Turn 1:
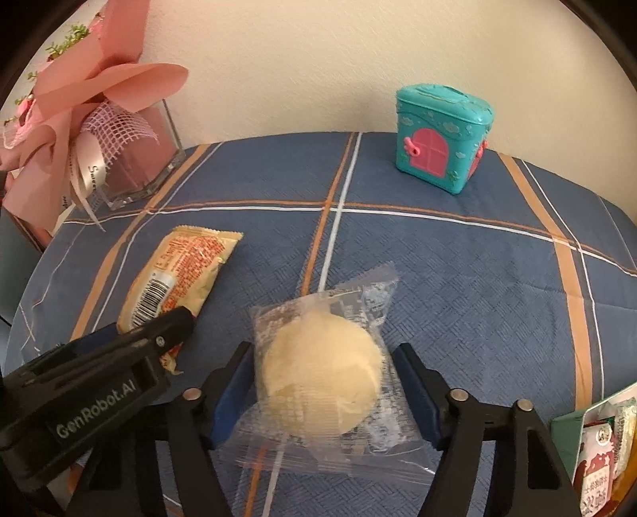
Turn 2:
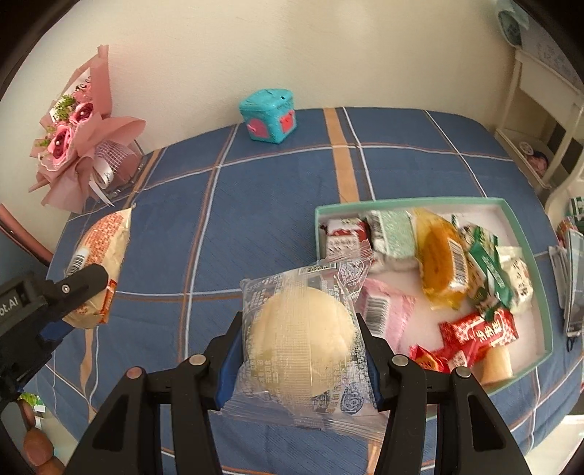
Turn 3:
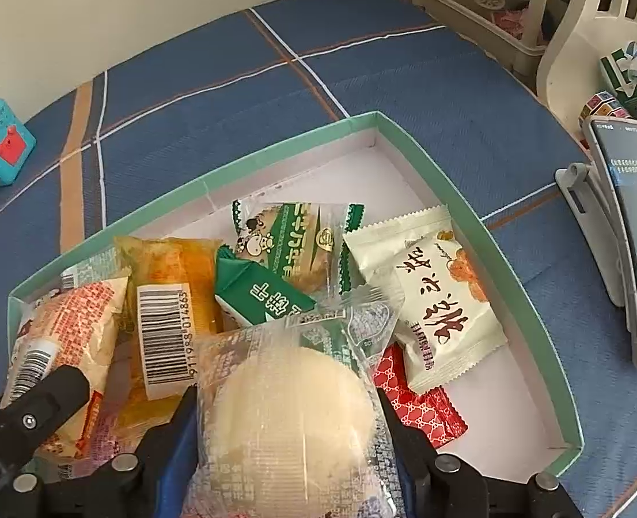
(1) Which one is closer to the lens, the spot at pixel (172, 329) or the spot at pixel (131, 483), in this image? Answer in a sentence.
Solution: Out of the spot at pixel (172, 329) and the spot at pixel (131, 483), closest to the camera is the spot at pixel (131, 483).
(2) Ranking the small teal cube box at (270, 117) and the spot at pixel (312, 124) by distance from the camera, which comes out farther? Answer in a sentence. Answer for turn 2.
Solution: Between the small teal cube box at (270, 117) and the spot at pixel (312, 124), the greater distance from the camera belongs to the spot at pixel (312, 124).
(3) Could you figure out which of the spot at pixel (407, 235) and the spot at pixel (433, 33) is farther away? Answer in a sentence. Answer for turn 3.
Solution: When the spot at pixel (407, 235) and the spot at pixel (433, 33) are compared by camera distance, the farther is the spot at pixel (433, 33).
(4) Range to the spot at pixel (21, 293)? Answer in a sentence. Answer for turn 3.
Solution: The depth of the spot at pixel (21, 293) is 18.2 cm.
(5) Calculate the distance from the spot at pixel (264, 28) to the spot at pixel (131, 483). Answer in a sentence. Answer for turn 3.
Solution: The distance separating the spot at pixel (264, 28) and the spot at pixel (131, 483) is roughly 41.7 cm.
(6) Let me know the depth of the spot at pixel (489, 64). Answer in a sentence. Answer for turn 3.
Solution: The range from the camera to the spot at pixel (489, 64) is 28.7 cm.
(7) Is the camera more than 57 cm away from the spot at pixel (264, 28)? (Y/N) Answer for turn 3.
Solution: N
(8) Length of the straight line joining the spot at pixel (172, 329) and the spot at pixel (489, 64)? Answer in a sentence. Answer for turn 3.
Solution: In the real scene, the spot at pixel (172, 329) and the spot at pixel (489, 64) are separated by 35.9 cm, point to point.
